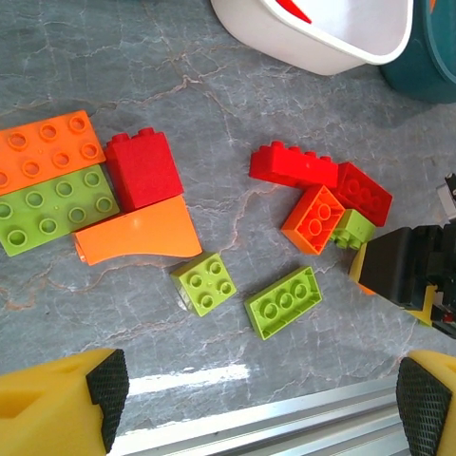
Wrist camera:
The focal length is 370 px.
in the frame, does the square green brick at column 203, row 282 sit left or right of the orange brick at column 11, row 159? right
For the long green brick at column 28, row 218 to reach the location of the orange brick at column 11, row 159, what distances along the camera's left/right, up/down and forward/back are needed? 0.7cm to the left, 3.1cm up, 0.4cm back
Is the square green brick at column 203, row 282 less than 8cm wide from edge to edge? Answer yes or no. yes
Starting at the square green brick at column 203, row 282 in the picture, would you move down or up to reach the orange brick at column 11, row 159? up
